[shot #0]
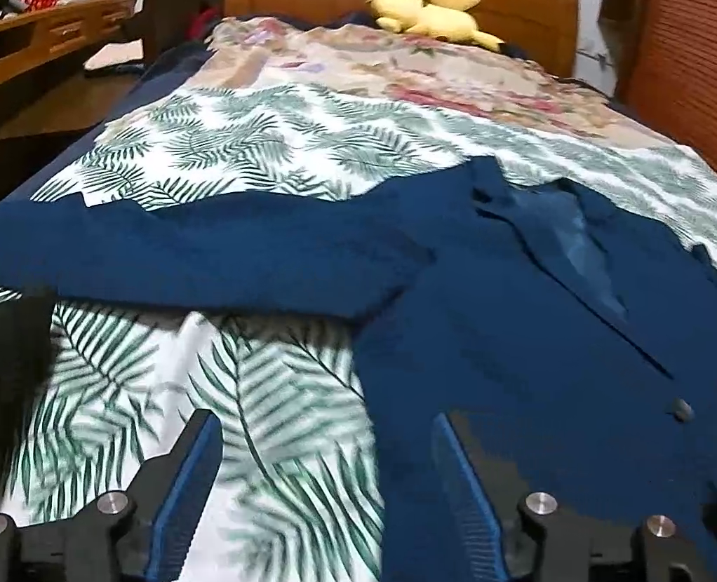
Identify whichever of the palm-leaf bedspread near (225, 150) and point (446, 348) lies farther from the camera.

palm-leaf bedspread near (225, 150)

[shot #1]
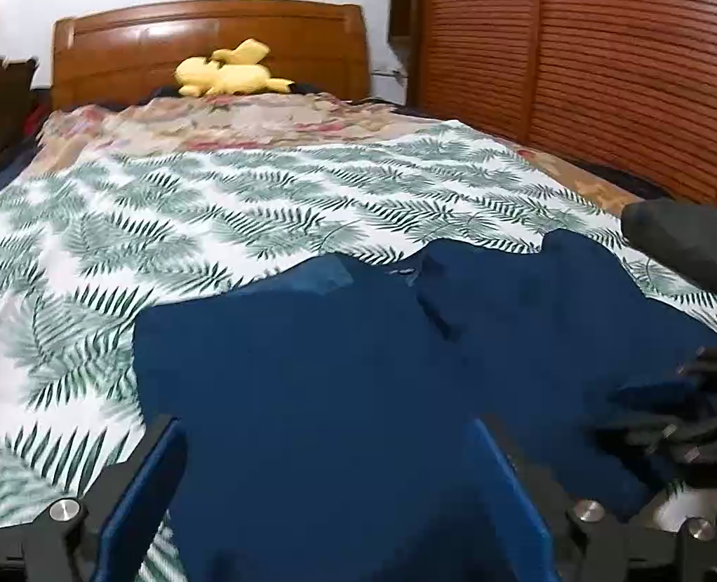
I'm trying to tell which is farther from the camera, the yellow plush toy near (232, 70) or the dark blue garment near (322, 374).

yellow plush toy

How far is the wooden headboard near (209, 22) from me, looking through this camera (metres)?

1.504

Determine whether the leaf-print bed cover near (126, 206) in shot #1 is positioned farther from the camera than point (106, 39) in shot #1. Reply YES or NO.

NO

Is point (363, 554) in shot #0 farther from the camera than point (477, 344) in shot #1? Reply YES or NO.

NO

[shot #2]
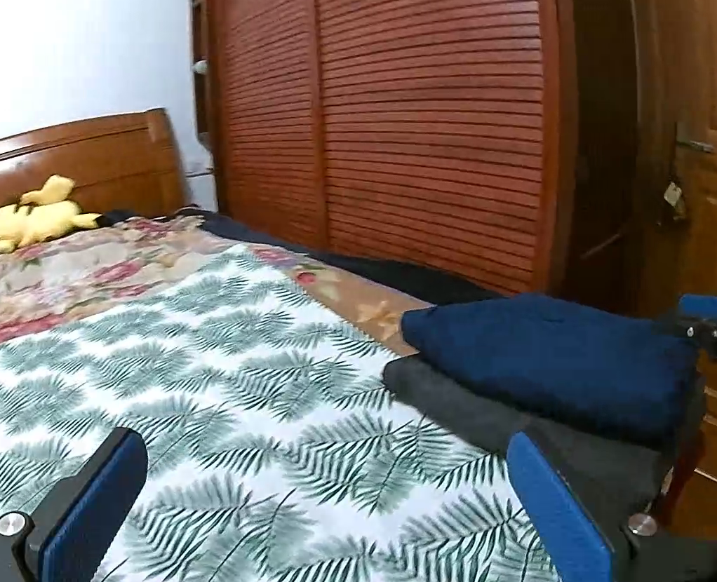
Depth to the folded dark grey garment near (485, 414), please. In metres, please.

0.456

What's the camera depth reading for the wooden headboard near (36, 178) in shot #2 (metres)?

1.360

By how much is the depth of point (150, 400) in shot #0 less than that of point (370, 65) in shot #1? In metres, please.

1.743

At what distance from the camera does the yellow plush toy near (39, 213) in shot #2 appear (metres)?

1.279

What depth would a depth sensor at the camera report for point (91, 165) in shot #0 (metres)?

0.437

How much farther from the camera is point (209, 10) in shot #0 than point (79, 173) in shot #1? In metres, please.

0.472

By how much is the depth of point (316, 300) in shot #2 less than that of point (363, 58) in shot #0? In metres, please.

0.273

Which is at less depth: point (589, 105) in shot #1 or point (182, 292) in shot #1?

point (182, 292) in shot #1

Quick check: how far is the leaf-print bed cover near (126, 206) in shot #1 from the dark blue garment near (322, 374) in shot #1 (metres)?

0.464

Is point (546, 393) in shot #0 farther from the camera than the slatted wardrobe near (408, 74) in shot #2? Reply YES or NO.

NO

